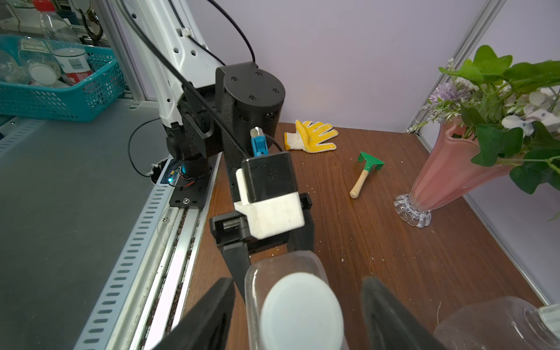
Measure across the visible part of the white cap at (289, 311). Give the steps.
Real size ≈ 3.4 cm
Edge pixels: (261, 311), (341, 311)
Size in pixels = 341 − 261 = 80 px
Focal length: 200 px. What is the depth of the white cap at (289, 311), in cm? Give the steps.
Depth = focal length × real size ÷ size in pixels = 200 × 3.4 ÷ 80 = 8.5 cm
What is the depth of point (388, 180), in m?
0.594
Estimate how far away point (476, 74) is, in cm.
29.7
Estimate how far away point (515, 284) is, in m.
0.430
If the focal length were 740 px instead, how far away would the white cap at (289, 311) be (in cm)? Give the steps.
Depth = focal length × real size ÷ size in pixels = 740 × 3.4 ÷ 80 = 31.4 cm
